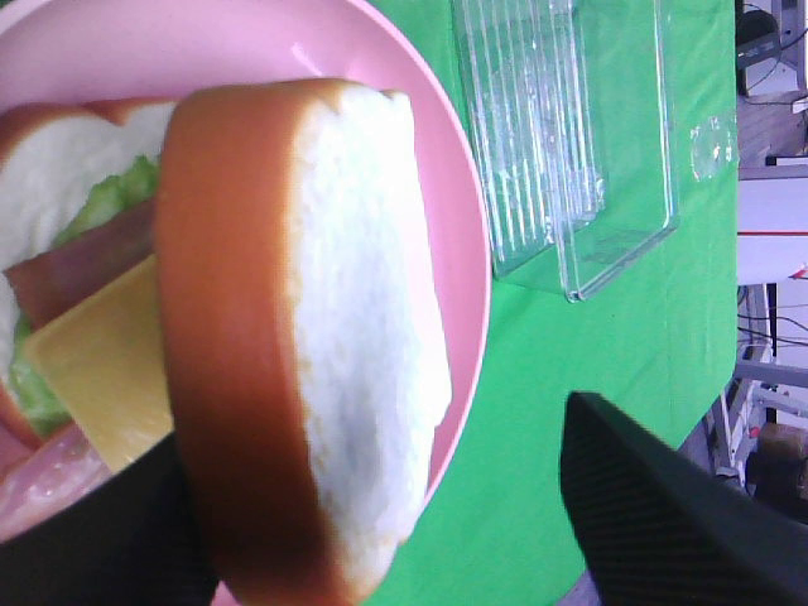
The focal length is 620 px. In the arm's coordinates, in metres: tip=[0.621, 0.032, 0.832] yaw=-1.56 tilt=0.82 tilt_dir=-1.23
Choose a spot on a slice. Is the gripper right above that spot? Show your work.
Slice: pixel (316, 354)
Where the gripper would land: (155, 344)
Offset right in the image ≈ -0.036 m, after correcting for the viewing angle (in raw pixels, the point is right of the landing spot)
Offset up in the image ≈ 0.027 m
Image right, in the arm's axes = (cos(yaw), sin(yaw)) = (cos(-1.56), sin(-1.56)) = (0.011, -1.000)
Image up, in the arm's axes = (-sin(yaw), cos(yaw)) = (1.000, 0.011)
Move = offset right · image right + offset up · image up = -0.036 · (0.011, -1.000) + 0.027 · (1.000, 0.011) = (0.027, 0.036) m
New position = tip + move = (0.621, 0.032) + (0.027, 0.036) = (0.648, 0.068) m
Length of the move = √(0.027² + 0.036²) = 0.045 m
Lined up (within 0.02 m)? 0.045 ≥ 0.02, so no
